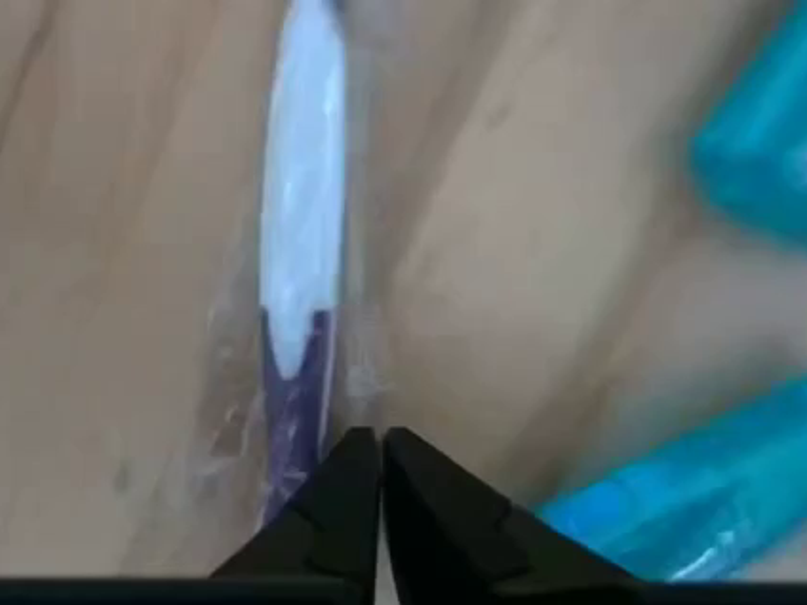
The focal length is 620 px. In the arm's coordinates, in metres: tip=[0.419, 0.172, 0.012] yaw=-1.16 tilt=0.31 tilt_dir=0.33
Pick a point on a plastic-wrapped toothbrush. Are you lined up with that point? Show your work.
Plastic-wrapped toothbrush: pixel (299, 303)
Spot straight below the gripper: (373, 442)
Gap right in the image ≈ -0.014 m
Gap up in the image ≈ 0.026 m
Image right, in the arm's axes = (cos(yaw), sin(yaw)) = (cos(-1.16), sin(-1.16)) = (0.399, -0.917)
Image up, in the arm's axes = (-sin(yaw), cos(yaw)) = (0.917, 0.399)
Move = gap right × image right + gap up × image up = -0.014 × (0.399, -0.917) + 0.026 × (0.917, 0.399) = (0.018, 0.023) m
New position = tip + move = (0.419, 0.172) + (0.018, 0.023) = (0.437, 0.195) m
Distance to move = √(0.018² + 0.023²) = 0.029 m
Lined up (within 0.02 m)? 0.029 ≥ 0.02, so no
